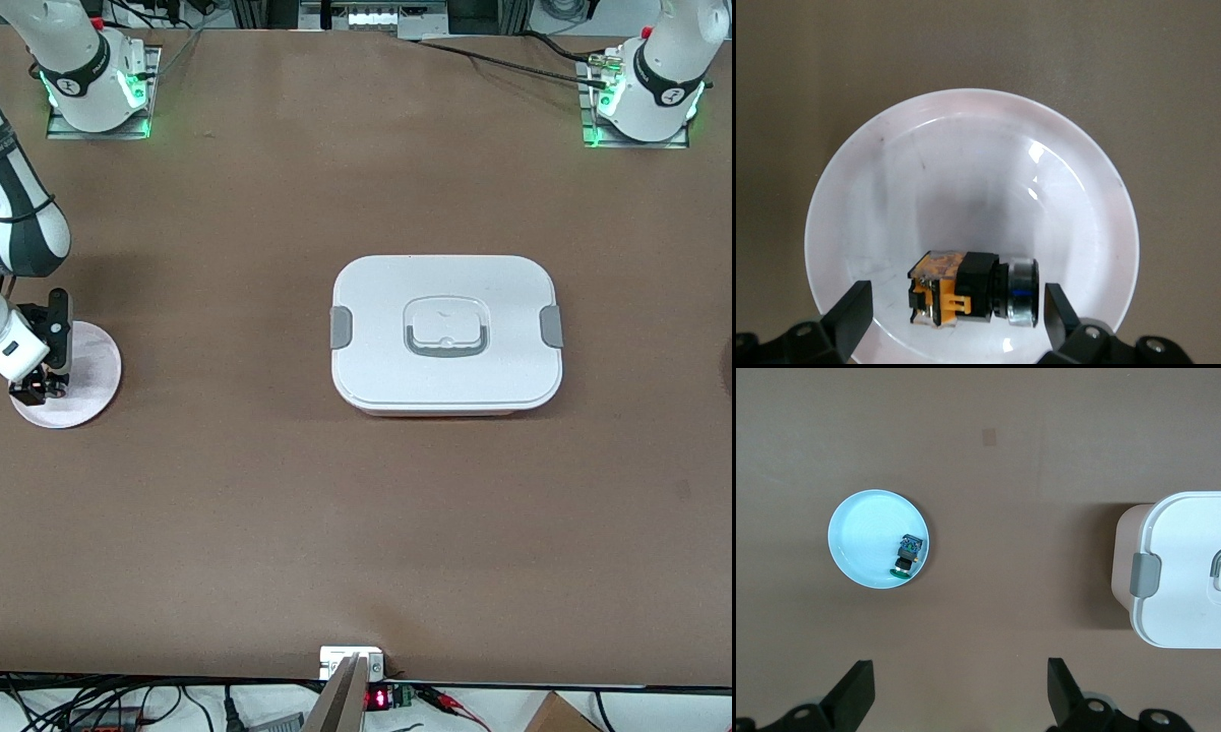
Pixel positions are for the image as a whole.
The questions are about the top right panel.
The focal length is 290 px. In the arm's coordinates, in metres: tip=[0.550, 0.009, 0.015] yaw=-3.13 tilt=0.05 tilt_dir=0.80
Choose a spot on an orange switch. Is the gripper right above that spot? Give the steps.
Orange switch: pixel (971, 295)
Where the gripper would land: (960, 290)
Offset right in the image ≈ 0.007 m
Offset up in the image ≈ 0.006 m
Image right, in the arm's axes = (cos(yaw), sin(yaw)) = (cos(-3.13), sin(-3.13)) = (-1.000, -0.012)
Image up, in the arm's axes = (-sin(yaw), cos(yaw)) = (0.012, -1.000)
Move = offset right × image right + offset up × image up = 0.007 × (-1.000, -0.012) + 0.006 × (0.012, -1.000) = (-0.007, -0.006) m
Goal = tip + move = (0.550, 0.009) + (-0.007, -0.006) = (0.543, 0.003) m
Distance to move = √((-0.007)² + (-0.006)²) = 0.009 m
Lined up (within 0.02 m)? 0.009 < 0.02, so yes
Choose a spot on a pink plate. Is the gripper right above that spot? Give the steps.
Pink plate: pixel (963, 174)
Where the gripper would land: (960, 290)
Offset right in the image ≈ 0.001 m
Offset up in the image ≈ 0.063 m
Image right, in the arm's axes = (cos(yaw), sin(yaw)) = (cos(-3.13), sin(-3.13)) = (-1.000, -0.012)
Image up, in the arm's axes = (-sin(yaw), cos(yaw)) = (0.012, -1.000)
Move = offset right × image right + offset up × image up = 0.001 × (-1.000, -0.012) + 0.063 × (0.012, -1.000) = (0.000, -0.063) m
Goal = tip + move = (0.550, 0.009) + (0.000, -0.063) = (0.550, -0.054) m
Distance to move = √(0.000² + (-0.063)²) = 0.063 m
Lined up (within 0.02 m)? 0.063 ≥ 0.02, so no
